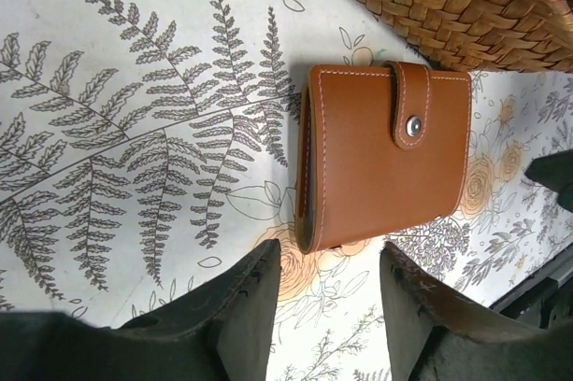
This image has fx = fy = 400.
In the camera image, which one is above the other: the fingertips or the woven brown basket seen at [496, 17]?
The woven brown basket seen at [496, 17].
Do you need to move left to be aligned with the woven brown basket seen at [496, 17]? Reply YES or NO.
NO.
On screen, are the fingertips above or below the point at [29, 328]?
Above.
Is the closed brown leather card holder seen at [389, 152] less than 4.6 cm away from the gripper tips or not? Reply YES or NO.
NO.
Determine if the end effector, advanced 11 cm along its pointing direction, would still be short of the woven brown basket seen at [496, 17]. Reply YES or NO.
NO.
